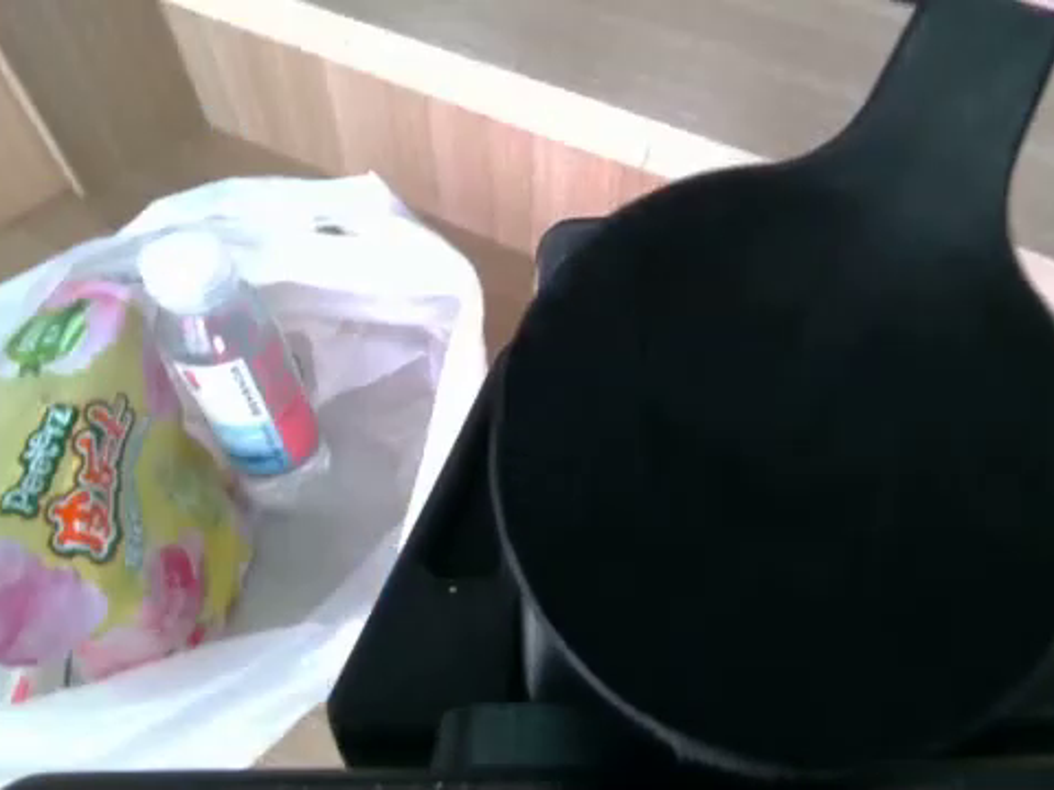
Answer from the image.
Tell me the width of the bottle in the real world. Roughly 5.4 cm
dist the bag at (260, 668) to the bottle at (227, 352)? Roughly 15.4 cm
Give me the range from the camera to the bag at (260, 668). Roughly 32.4 cm
